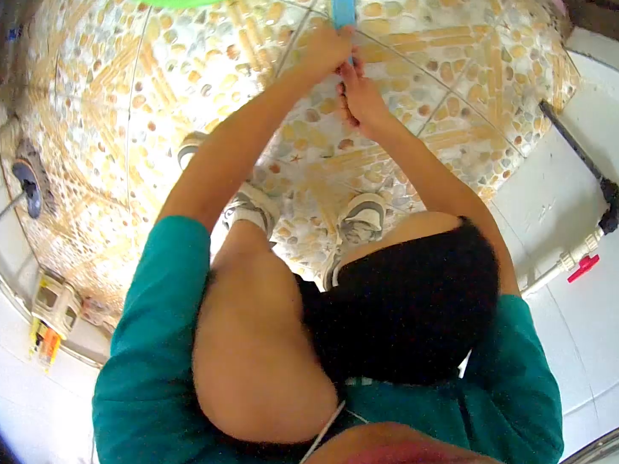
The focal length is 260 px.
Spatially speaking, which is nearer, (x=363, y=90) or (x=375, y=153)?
(x=363, y=90)

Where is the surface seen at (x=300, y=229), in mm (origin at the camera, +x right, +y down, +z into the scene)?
(-23, -5, 660)

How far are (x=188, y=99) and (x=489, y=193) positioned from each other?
2.371 feet

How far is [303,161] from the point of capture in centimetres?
52.7

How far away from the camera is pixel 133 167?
1.680ft

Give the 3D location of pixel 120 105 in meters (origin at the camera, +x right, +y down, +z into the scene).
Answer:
(-0.416, -0.259, 0.398)

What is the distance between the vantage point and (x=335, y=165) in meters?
0.530

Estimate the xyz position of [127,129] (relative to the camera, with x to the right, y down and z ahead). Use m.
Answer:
(-0.414, -0.218, 0.443)

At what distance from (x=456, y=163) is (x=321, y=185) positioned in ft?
1.024

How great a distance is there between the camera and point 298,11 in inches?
12.27

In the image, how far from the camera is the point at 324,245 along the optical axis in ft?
2.261

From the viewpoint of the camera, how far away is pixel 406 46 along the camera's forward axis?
34.3 cm

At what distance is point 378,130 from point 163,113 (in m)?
0.421

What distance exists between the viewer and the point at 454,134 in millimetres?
457

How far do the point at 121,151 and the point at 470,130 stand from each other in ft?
2.598

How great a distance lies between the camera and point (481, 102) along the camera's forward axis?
39.3 centimetres

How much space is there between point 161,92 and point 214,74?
0.122 meters

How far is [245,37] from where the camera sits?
1.119ft

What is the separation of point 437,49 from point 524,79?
0.222 metres

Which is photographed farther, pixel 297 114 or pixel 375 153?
pixel 375 153
